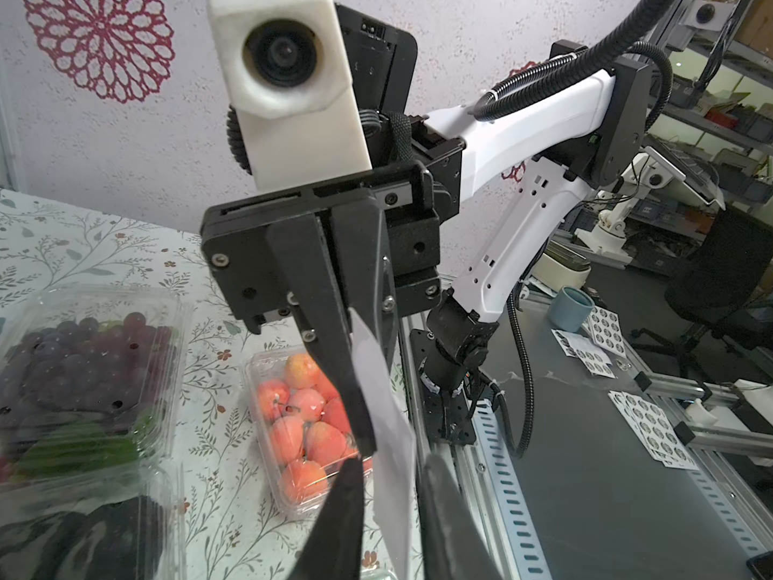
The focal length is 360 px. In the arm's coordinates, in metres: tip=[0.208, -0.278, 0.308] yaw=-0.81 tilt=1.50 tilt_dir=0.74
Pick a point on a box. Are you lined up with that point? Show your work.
Box: pixel (298, 416)
Going straight down, the gripper lands: below the image
Offset right in the image ≈ -0.039 m
Offset up in the image ≈ 0.201 m
Image right, in the arm's axes = (cos(yaw), sin(yaw)) = (cos(-0.81), sin(-0.81)) = (0.689, -0.724)
Image up, in the arm's axes = (-sin(yaw), cos(yaw)) = (0.724, 0.689)
Move = offset right × image right + offset up × image up = -0.039 × (0.689, -0.724) + 0.201 × (0.724, 0.689) = (0.119, 0.167) m
Goal = tip + move = (0.208, -0.278) + (0.119, 0.167) = (0.327, -0.111) m
Distance to move = √(0.119² + 0.167²) = 0.205 m
Lined up (within 0.02 m)? 0.205 ≥ 0.02, so no
